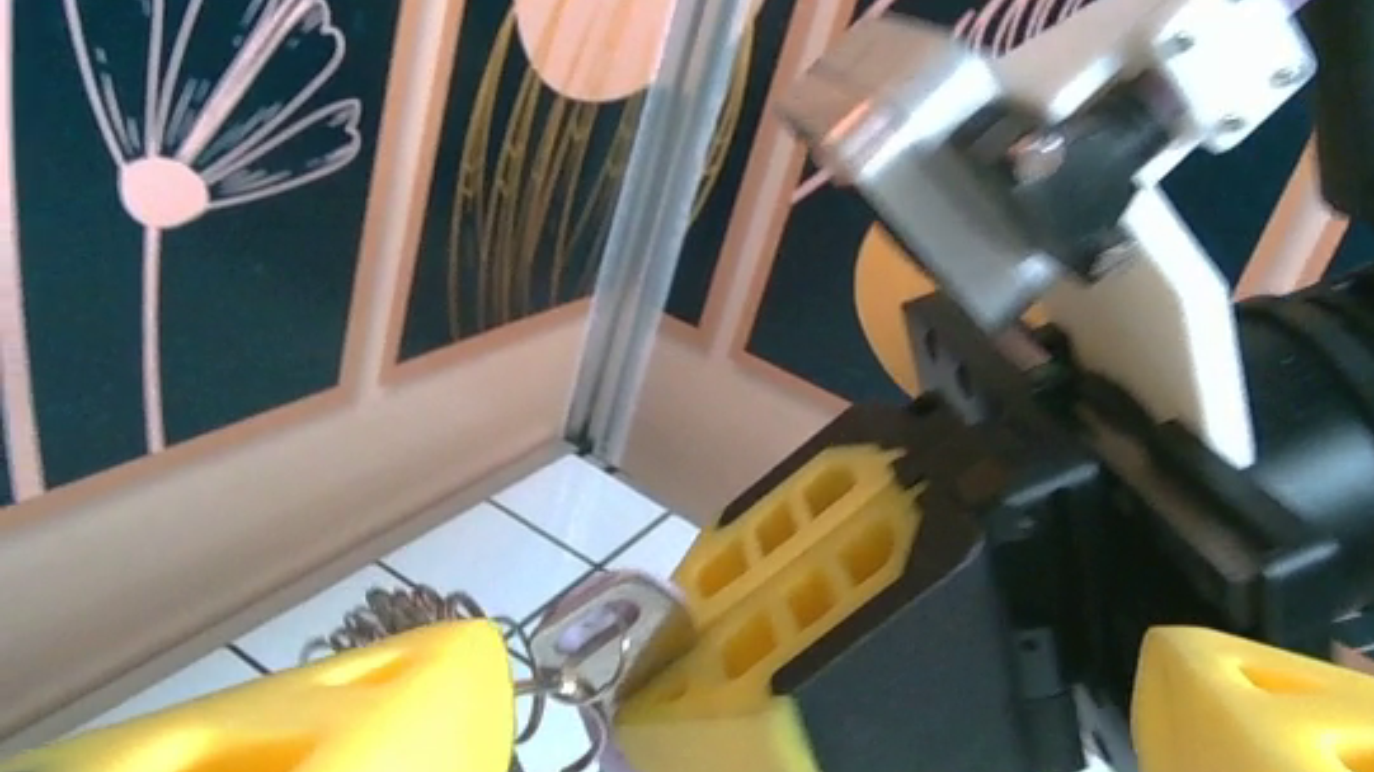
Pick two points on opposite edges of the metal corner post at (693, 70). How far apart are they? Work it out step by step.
Actual size ≈ 5.0 cm
Edges: (660, 61), (727, 79)
Apparent size = √((727 − 660)² + (79 − 61)²) = 69 px
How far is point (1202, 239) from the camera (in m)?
0.649
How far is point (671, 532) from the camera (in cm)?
73.4
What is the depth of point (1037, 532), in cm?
15.3
